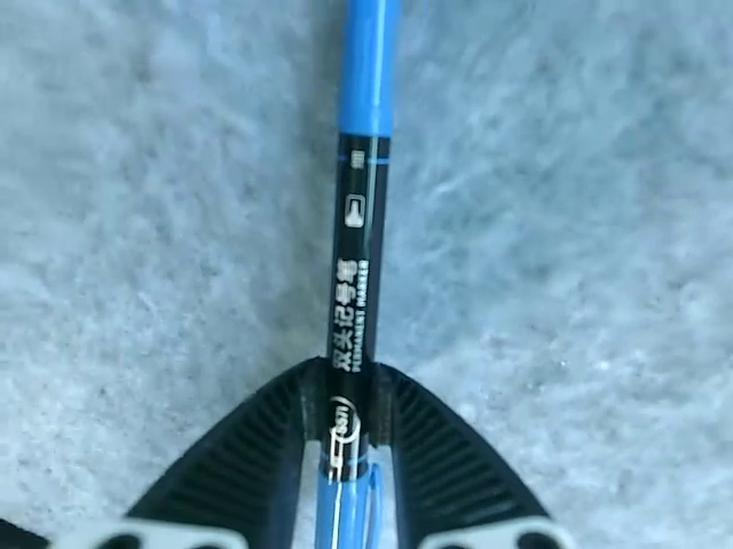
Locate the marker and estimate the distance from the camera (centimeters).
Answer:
[363,229], 10.0 centimeters

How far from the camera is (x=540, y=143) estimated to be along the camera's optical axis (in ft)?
0.343

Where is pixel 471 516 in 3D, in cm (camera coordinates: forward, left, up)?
(8.1, -1.4, -3.8)

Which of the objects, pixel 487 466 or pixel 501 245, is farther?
pixel 501 245

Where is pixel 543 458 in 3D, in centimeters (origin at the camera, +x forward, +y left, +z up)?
(13.9, -4.4, -4.9)

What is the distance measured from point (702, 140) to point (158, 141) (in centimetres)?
11.0

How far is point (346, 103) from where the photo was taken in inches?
3.69

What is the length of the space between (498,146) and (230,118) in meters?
0.054

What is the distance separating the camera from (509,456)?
13.9cm

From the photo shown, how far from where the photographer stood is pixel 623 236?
113 millimetres

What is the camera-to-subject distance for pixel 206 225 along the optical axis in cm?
11.2

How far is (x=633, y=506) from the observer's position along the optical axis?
145 mm

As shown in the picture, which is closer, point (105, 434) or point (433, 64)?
point (433, 64)

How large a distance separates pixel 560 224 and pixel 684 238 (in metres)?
0.027

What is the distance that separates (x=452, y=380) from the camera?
0.129 metres

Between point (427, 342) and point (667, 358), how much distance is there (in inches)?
2.26

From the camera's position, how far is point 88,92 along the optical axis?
10.1cm
